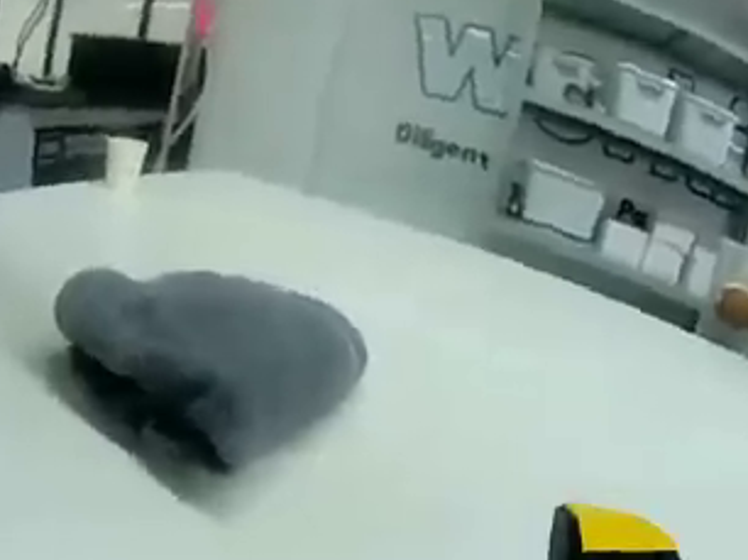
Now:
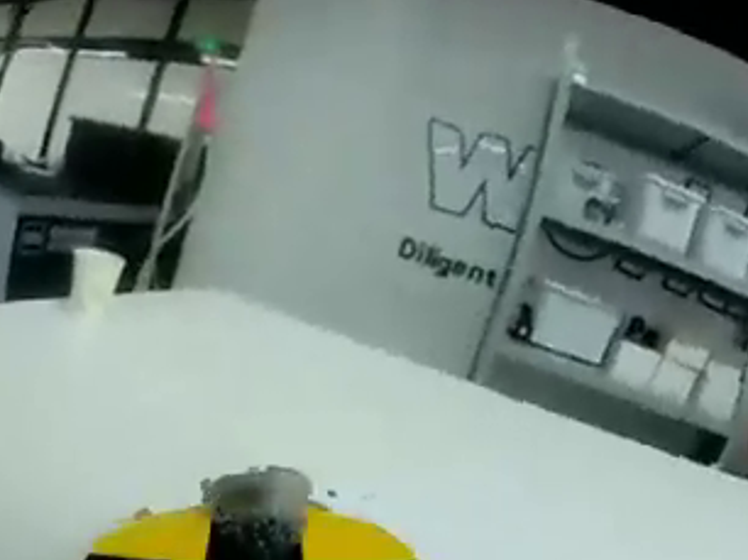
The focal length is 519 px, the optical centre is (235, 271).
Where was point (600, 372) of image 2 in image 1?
[591, 249]
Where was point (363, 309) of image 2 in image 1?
[364, 191]
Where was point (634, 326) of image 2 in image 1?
[624, 208]
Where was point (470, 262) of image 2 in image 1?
[463, 144]
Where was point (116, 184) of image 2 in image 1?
[122, 92]
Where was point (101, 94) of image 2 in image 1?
[98, 9]
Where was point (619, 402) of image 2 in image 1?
[615, 277]
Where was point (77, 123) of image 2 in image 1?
[77, 39]
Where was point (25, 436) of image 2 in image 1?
[96, 259]
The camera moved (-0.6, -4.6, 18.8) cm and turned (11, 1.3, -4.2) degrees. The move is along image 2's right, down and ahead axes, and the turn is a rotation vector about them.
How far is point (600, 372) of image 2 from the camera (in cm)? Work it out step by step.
Match in image 1: (591, 249)
Lens distortion: too large to triangulate
Estimated depth ~ 173.5 cm
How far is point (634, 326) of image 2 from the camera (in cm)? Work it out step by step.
Match in image 1: (624, 208)
Lens distortion: too large to triangulate
Estimated depth ~ 201.3 cm
